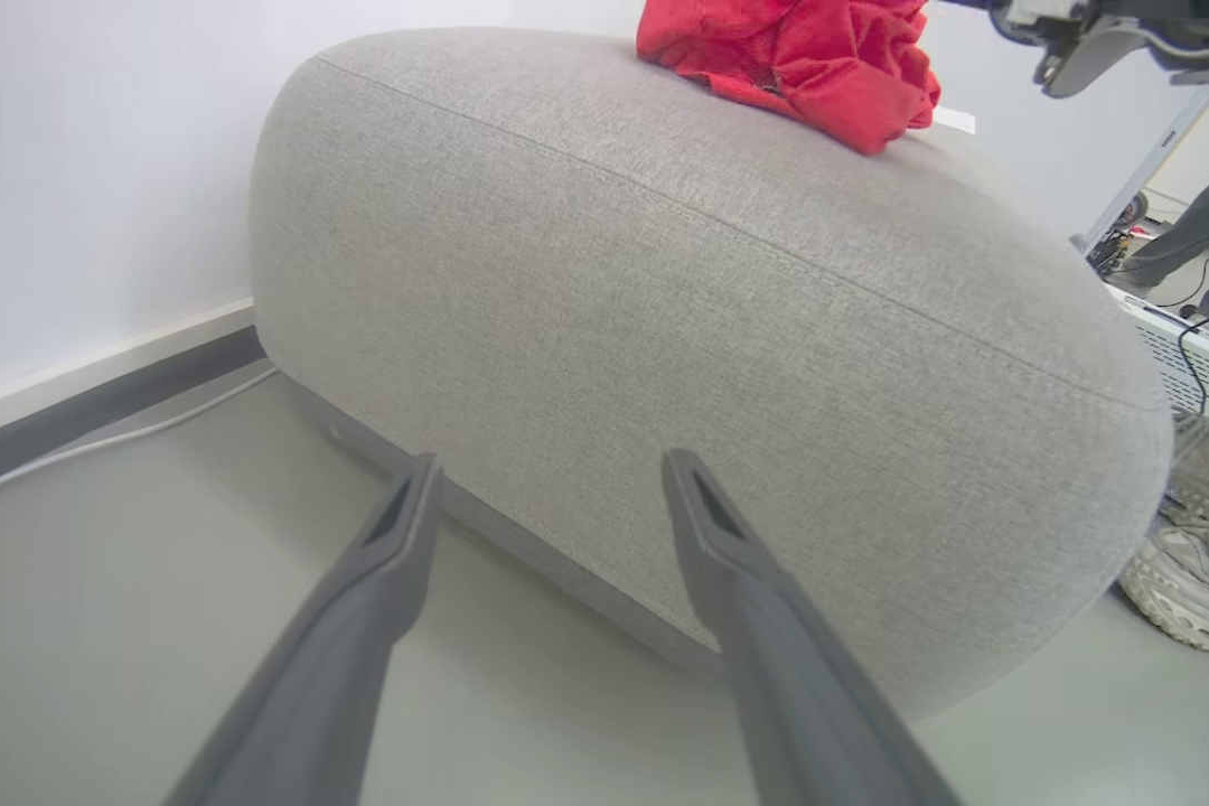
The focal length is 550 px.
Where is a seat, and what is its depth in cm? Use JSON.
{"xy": [685, 314], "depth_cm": 24.2}
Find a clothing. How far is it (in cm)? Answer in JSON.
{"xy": [796, 56], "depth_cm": 30.3}
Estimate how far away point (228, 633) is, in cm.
36.4
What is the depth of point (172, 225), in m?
0.459
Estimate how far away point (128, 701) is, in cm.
31.5
